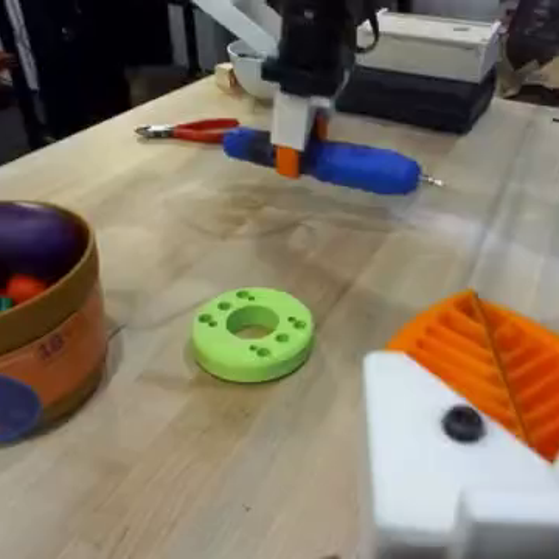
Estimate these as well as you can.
Which is closer to the camera if you compare the bright-green disc located at (x=253, y=325) and the white bowl located at (x=246, y=72)? -> the bright-green disc
Could a parallel gripper set to 10 cm close around the bright-green disc located at (x=253, y=325)? (Y/N) -> Y
The bright-green disc located at (x=253, y=325) and the white bowl located at (x=246, y=72): distance? (Unit: cm) -> Around 51.8 cm, point to point.
